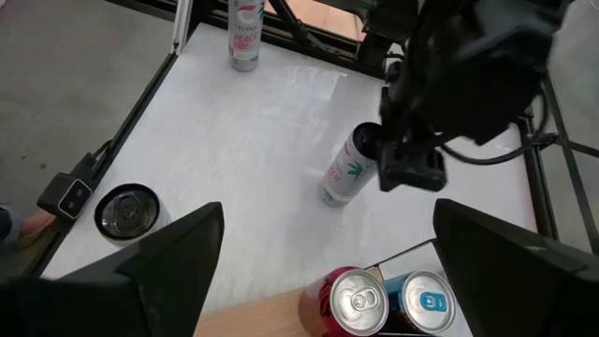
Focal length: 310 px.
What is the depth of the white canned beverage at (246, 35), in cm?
52.3
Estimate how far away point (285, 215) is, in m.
0.468
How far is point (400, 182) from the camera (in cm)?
26.5
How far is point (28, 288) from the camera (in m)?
0.036
